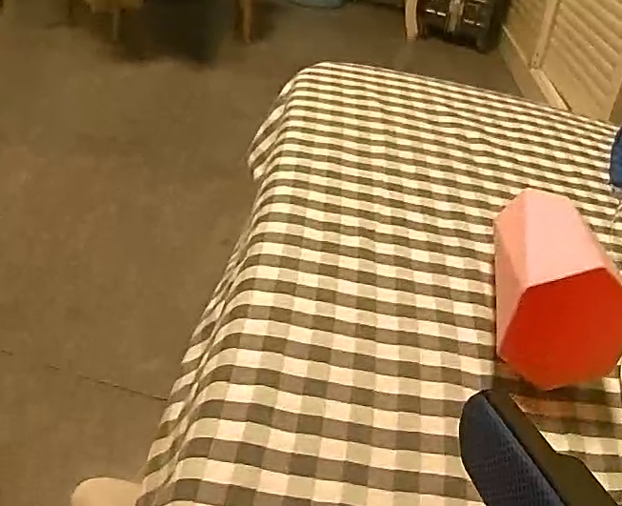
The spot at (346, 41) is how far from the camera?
212.3 centimeters
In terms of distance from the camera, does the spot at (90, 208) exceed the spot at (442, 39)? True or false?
false
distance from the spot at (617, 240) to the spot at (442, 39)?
216.8 centimeters
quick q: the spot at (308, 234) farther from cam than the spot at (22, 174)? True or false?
false
